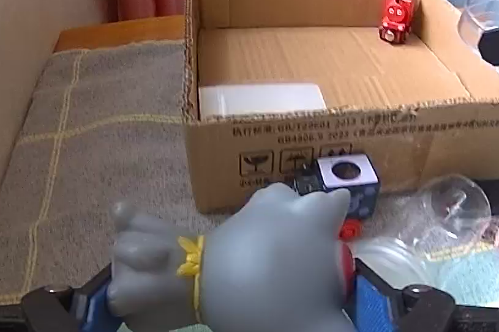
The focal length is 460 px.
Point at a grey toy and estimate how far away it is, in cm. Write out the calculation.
Location: (270, 280)
Edges: (107, 296), (353, 275)
Apparent size = √((353 − 107)² + (296 − 275)²) = 247 px
Physical size ≈ 6.8 cm
Distance = focal length × physical size / apparent size = 460 × 6.8 / 247 = 12.7 cm
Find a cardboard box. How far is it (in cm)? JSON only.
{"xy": [423, 104], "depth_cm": 25.9}
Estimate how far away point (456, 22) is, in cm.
38.9
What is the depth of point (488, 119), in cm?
27.1
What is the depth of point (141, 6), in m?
0.743
